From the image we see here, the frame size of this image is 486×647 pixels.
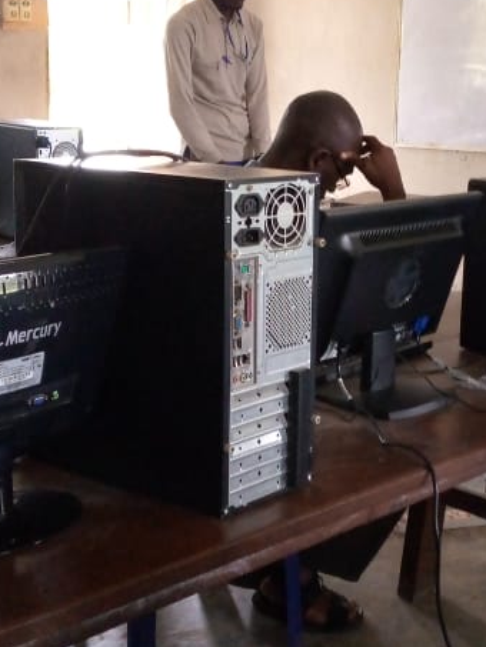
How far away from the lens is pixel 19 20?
19.0 ft

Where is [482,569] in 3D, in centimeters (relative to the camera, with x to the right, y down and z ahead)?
(64, 66, 295)

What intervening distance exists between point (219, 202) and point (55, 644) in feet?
1.75

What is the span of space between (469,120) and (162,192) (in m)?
3.86

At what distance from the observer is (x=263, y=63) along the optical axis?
4.71m

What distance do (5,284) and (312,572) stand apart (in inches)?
63.1

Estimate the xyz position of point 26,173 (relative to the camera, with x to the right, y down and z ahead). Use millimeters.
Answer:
(-328, -230, 1714)

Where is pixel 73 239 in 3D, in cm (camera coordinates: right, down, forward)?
(-23, -12, 157)

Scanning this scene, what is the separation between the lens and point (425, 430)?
1.78 meters

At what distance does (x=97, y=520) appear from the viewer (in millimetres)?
1424

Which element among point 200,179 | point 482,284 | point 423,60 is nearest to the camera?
point 200,179

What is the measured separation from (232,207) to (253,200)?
37 millimetres

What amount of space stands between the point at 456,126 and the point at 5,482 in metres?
4.03

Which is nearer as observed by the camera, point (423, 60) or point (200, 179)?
point (200, 179)

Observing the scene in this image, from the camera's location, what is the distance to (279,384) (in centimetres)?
146

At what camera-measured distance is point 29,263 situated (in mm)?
1311

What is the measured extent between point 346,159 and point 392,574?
1.19 meters

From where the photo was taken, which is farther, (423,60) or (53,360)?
(423,60)

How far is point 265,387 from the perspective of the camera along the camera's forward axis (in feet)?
4.71

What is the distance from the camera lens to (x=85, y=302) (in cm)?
139

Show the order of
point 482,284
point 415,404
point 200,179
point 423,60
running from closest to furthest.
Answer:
point 200,179 → point 415,404 → point 482,284 → point 423,60

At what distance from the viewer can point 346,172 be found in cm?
232
